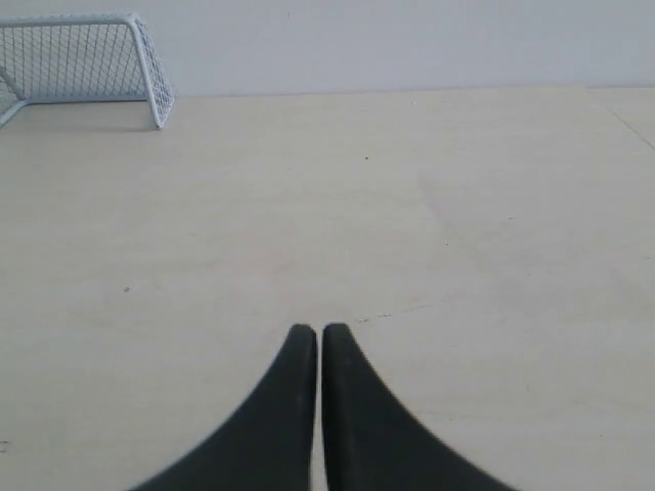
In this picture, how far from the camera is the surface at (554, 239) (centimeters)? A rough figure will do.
approximately 42 cm
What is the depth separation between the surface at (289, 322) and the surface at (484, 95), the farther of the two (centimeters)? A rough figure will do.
approximately 30 cm
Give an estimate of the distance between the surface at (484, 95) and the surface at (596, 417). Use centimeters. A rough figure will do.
approximately 45 cm
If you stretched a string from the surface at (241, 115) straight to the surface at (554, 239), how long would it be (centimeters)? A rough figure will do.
approximately 38 cm
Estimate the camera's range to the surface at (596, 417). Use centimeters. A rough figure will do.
approximately 29 cm
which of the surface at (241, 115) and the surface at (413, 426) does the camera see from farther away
the surface at (241, 115)
